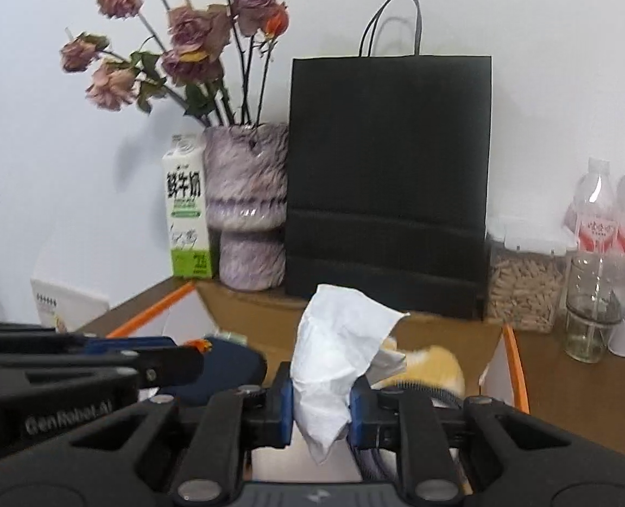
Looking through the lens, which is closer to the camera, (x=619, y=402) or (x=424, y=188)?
(x=619, y=402)

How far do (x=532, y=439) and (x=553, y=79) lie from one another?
0.54 metres

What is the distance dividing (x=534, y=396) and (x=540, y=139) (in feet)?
1.12

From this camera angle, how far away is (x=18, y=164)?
3.130 ft

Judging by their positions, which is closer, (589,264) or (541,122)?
(589,264)

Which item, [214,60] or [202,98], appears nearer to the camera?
[214,60]

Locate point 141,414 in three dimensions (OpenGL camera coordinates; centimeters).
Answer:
(-3.9, -3.5, -7.9)

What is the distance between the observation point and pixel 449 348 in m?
0.35

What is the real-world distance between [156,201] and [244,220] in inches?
12.56

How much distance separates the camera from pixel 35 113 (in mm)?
865

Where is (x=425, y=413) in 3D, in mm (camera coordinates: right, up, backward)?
(25, -35, -82)

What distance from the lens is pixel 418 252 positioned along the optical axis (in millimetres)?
474

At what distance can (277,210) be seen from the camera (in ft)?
1.83

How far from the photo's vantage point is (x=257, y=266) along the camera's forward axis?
58.4 centimetres

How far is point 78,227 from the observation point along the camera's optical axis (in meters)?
0.90

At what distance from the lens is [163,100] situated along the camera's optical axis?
69.5 centimetres

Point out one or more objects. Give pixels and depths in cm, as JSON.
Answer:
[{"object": "open cardboard box", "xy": [434, 325], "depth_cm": 34.9}, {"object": "crumpled white tissue", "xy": [335, 345], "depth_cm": 12.4}, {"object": "brown desk", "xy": [617, 406], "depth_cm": 29.6}]

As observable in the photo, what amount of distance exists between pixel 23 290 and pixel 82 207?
56.8cm
